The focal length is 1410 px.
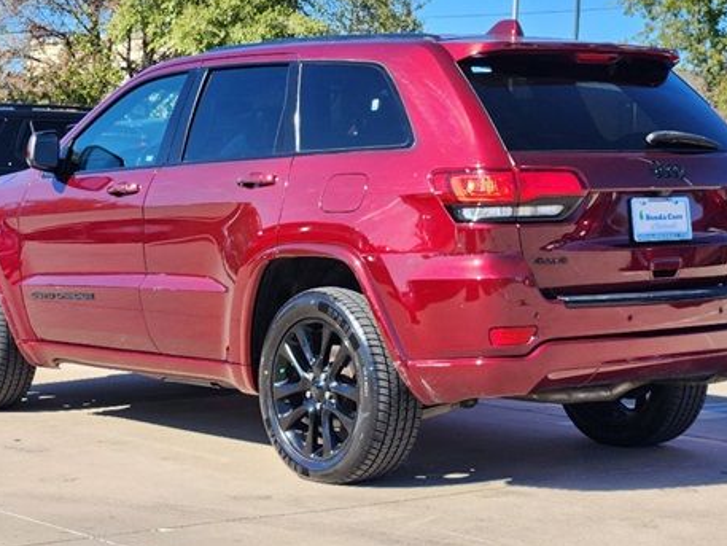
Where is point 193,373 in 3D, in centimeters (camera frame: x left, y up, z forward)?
(78, -46, 651)

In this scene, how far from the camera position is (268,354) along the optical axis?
6109 millimetres

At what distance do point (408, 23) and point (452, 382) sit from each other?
137 feet

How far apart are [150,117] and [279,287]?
1.33 m

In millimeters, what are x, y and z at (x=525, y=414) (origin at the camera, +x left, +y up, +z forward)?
(-915, -798, 7956)

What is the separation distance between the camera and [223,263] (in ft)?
20.5

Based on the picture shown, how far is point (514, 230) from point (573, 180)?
331 millimetres

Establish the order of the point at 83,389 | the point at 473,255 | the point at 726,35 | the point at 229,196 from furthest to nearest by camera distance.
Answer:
the point at 726,35
the point at 83,389
the point at 229,196
the point at 473,255

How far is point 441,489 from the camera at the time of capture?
5939mm

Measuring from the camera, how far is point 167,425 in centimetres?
748

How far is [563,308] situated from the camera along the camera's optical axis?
5410 mm

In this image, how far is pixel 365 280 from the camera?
18.3 ft

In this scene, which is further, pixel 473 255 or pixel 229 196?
pixel 229 196

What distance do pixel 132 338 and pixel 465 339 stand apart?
2128 mm

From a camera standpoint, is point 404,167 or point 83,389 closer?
point 404,167

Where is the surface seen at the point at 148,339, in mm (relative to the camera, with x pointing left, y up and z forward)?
(1021, -317, 6714)

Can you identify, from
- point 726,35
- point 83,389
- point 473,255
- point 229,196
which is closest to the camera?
point 473,255

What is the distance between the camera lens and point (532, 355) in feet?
17.6

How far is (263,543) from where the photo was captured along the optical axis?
504cm

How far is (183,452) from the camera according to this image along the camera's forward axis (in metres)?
6.72

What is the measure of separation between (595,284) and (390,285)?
805mm

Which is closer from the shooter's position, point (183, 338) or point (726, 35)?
point (183, 338)

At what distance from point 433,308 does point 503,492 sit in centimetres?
99
